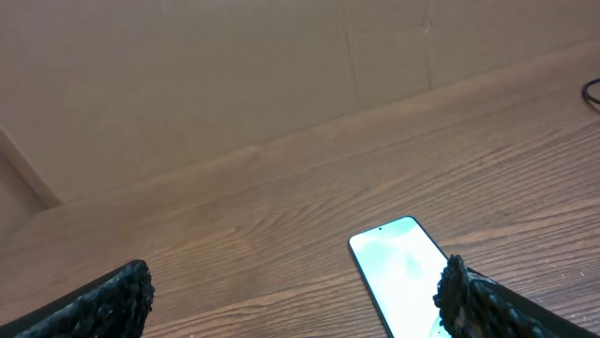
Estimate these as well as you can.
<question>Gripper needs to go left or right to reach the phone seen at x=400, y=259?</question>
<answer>right</answer>
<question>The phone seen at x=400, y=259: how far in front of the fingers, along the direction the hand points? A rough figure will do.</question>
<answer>15 cm</answer>
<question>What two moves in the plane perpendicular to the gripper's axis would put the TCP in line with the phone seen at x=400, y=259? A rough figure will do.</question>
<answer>right: 9 cm, down: 13 cm</answer>
